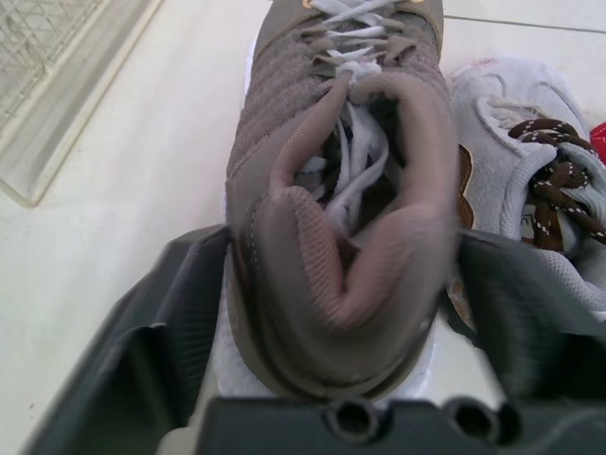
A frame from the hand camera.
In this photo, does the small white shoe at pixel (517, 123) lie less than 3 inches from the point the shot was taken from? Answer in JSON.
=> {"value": false}
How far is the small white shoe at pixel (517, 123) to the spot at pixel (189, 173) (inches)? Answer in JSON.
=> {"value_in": 6.0}
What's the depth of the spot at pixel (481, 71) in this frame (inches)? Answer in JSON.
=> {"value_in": 6.7}
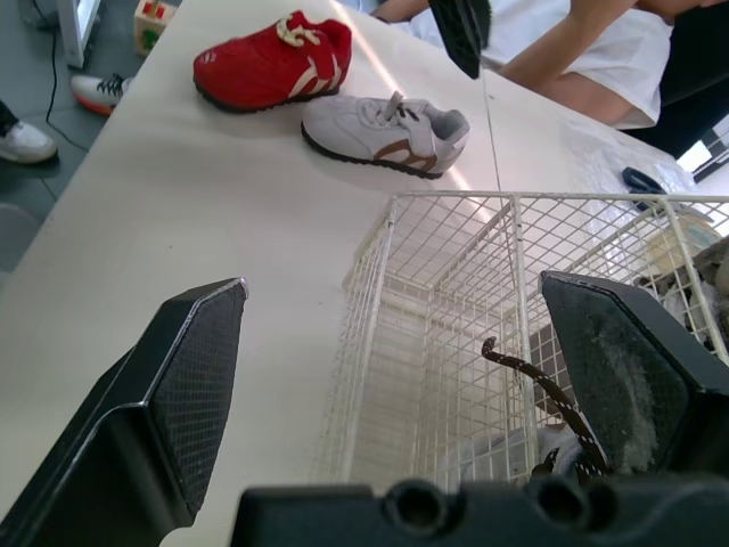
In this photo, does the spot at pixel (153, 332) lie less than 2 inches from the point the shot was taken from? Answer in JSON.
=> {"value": false}
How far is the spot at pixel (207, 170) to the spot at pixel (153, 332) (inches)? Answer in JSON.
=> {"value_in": 12.7}
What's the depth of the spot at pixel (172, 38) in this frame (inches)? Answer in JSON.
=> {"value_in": 17.0}
